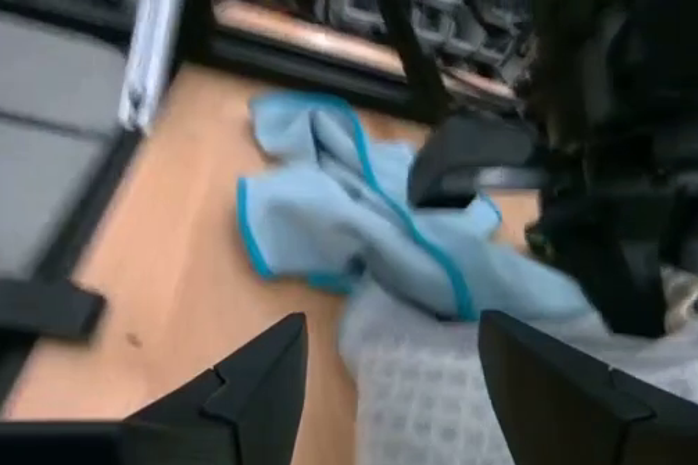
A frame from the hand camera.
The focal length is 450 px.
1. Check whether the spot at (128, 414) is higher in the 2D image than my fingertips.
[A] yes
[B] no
B
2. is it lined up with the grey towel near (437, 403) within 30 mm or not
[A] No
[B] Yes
A
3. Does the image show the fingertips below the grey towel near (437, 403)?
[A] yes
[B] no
B
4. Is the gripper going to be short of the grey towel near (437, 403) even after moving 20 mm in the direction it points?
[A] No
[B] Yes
B
